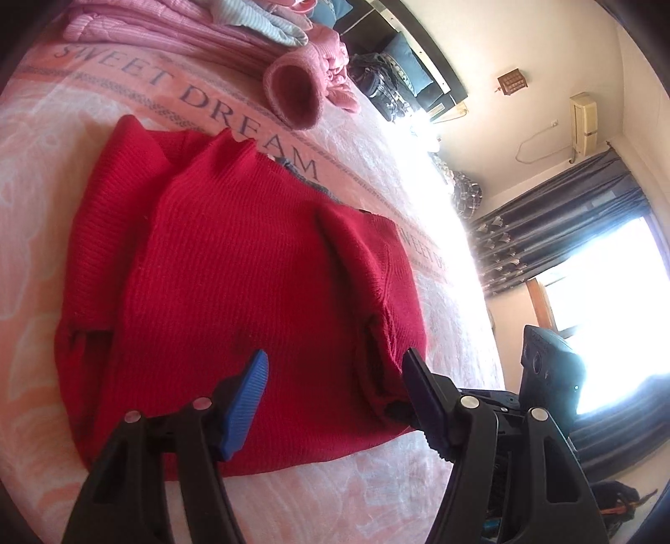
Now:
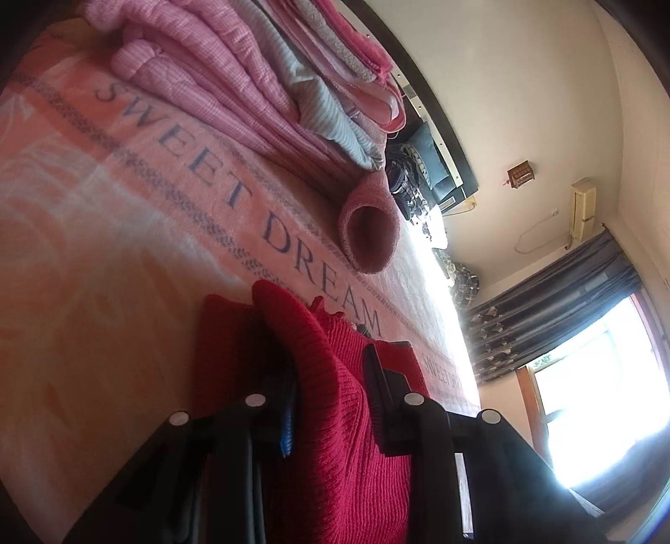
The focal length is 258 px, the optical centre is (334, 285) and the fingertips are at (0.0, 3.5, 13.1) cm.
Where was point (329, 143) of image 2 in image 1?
[242, 30]
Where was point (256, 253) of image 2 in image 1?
[170, 107]
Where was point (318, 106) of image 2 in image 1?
[222, 5]
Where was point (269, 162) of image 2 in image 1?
[200, 60]
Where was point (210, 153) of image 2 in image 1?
[139, 60]
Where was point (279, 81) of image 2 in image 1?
[190, 1]
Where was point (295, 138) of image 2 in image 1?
[215, 35]
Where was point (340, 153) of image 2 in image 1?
[258, 37]
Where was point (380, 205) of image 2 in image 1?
[298, 63]
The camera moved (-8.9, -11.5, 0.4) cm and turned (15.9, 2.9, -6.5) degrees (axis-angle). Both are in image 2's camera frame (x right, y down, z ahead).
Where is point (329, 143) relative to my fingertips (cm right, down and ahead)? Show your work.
Same point in image 1: (242, 30)
Lens distortion: too large to triangulate
Estimated depth ≈ 27.9 cm
Right of the camera ≈ -0.6 cm
Down from the camera ≈ -17.2 cm
Offset = (right, down, depth) − fingertips = (-0.6, -17.2, 27.9) − (0.0, 3.5, 13.1) = (-0.6, -20.7, 14.8) cm
If I closed now, would that point be between the fingertips? no
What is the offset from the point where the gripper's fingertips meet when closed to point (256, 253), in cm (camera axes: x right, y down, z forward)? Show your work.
Same point in image 1: (170, 107)
Lens distortion: too large to triangulate
Estimated depth ≈ 19.7 cm
Right of the camera ≈ -6.2 cm
Down from the camera ≈ -2.5 cm
Offset = (right, down, depth) − fingertips = (-6.2, -2.5, 19.7) − (0.0, 3.5, 13.1) = (-6.2, -6.0, 6.6) cm
If I closed now, would that point be between the fingertips? no
